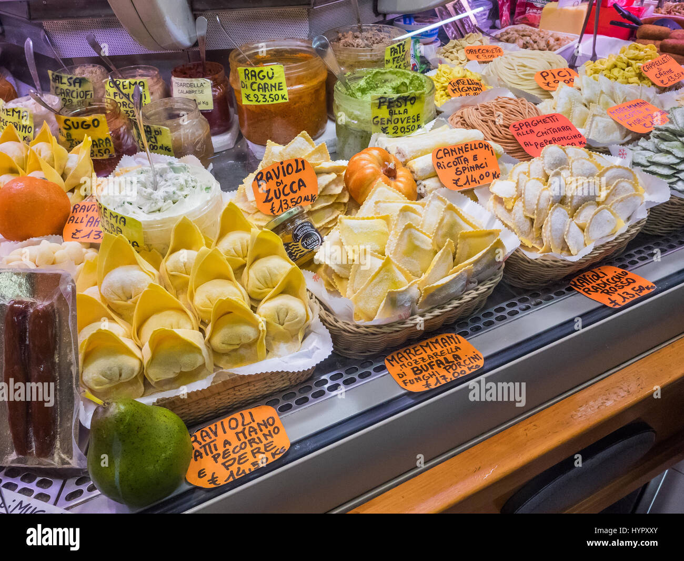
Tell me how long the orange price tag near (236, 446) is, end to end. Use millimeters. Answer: Estimated 103 millimetres.
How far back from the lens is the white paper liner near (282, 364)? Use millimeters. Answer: Approximately 663 millimetres.
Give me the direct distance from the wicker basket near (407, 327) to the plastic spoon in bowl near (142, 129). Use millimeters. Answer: approx 357 millimetres
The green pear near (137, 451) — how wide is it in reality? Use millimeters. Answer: Around 88 millimetres across.
